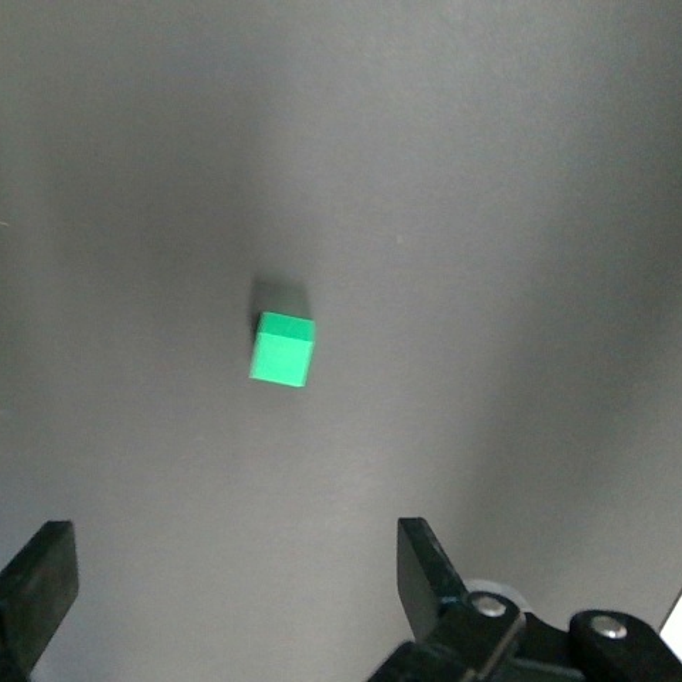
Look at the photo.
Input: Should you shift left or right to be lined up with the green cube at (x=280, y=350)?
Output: Right
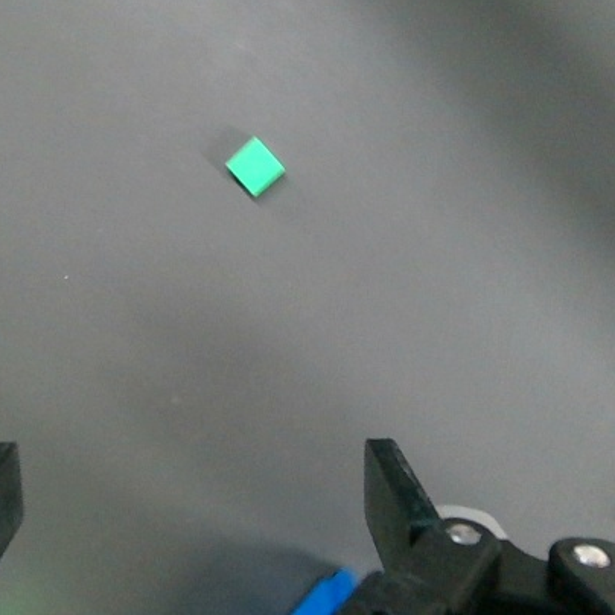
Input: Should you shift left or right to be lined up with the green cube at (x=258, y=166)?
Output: Right
